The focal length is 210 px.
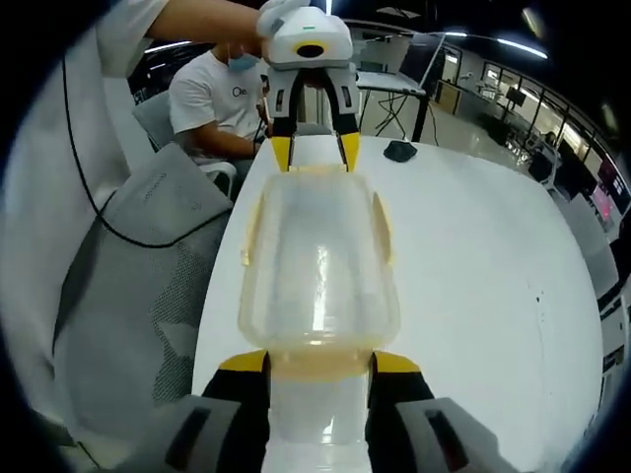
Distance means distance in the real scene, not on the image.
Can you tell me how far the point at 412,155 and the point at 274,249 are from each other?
0.424m

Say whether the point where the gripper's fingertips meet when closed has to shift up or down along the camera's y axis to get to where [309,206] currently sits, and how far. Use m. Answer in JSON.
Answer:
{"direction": "up", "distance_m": 0.106}

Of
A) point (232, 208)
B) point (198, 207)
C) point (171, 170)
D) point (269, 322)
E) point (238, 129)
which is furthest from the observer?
point (238, 129)

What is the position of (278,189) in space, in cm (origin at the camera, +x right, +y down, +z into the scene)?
(-4.6, -7.4, 24.0)

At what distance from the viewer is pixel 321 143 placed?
0.476 meters

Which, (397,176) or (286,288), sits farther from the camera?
(397,176)

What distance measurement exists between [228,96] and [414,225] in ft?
2.644

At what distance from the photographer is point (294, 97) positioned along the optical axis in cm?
18.1

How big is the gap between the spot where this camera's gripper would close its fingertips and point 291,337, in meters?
0.047

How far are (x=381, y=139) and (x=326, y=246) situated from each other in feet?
1.480

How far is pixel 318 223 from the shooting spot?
0.726ft

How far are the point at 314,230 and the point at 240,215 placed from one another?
0.607 ft

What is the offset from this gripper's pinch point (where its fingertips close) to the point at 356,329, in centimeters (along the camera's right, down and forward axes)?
(2.2, 1.0, 3.6)

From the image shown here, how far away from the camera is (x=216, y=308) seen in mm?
248

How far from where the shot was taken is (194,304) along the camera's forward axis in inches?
10.50

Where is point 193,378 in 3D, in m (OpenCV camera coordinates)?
(-0.155, 0.161, 0.192)

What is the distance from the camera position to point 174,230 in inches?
10.51

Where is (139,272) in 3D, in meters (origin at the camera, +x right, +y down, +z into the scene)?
(-0.239, 0.029, 0.204)

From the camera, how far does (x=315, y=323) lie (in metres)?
0.166

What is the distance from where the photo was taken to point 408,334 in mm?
224

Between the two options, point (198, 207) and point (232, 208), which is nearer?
point (198, 207)

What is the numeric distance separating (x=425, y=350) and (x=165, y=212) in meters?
0.410

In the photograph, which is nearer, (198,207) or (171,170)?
(171,170)

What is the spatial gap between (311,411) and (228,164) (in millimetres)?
721

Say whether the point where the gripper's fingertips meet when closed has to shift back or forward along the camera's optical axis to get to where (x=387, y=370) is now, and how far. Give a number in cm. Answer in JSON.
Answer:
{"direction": "back", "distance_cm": 4.4}

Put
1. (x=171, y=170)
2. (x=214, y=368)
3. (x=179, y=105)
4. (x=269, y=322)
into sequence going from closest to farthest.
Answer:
(x=269, y=322)
(x=214, y=368)
(x=171, y=170)
(x=179, y=105)

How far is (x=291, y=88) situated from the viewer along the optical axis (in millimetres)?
172
